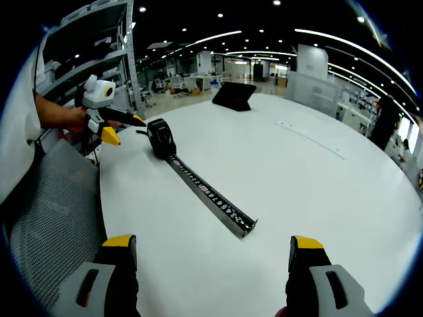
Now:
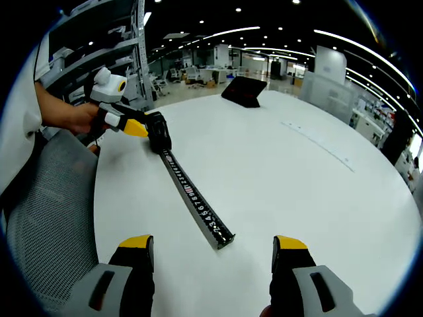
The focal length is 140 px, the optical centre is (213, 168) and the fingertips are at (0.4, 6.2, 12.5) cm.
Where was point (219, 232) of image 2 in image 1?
[241, 221]
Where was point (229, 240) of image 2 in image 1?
[251, 226]
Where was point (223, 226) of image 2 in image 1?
[244, 216]
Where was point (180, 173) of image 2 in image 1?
[191, 174]
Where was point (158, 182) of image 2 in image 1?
[169, 184]
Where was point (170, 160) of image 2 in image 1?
[178, 164]
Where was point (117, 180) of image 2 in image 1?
[124, 187]
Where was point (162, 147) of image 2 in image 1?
[167, 153]
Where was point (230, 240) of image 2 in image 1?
[252, 227]
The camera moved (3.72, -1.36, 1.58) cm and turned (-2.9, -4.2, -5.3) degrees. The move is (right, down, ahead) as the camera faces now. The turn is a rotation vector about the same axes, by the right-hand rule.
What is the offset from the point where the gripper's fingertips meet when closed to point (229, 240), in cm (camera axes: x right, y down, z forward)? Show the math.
Match in image 1: (251, 226)
Lens distortion: too large to triangulate
Depth by eye ~ 15.2 cm
Right of the camera ~ 1.9 cm
Down from the camera ~ 8.6 cm
From the fingertips = (right, down, depth) - fingertips = (1.9, 8.6, 15.2) - (0.4, 6.2, 12.5) = (1.5, 2.4, 2.7) cm
Between the fingers? no
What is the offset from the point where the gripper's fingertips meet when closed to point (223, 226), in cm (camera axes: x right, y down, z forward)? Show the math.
Match in image 1: (244, 216)
Lens distortion: small
Without the rotation = (244, 216) rotated by (2.9, 4.2, 5.3) degrees = (250, 212)
Parallax in x = 250 - 223 = 27 px
Pixels from centre = 250 - 213 = 37 px
Depth = (focal length * move right - pixels from centre * move ahead) / parallax = (140 * 3.72 - 37 * 1.58) / 27 = (520.8 - 58.46) / 27 = 462.34 / 27 = 17.1 cm
Right of the camera ~ 1.3 cm
Down from the camera ~ 7.6 cm
From the fingertips = (right, down, depth) - fingertips = (1.3, 7.6, 17.1) - (0.4, 6.2, 12.5) = (0.9, 1.4, 4.6) cm
Between the fingers? no
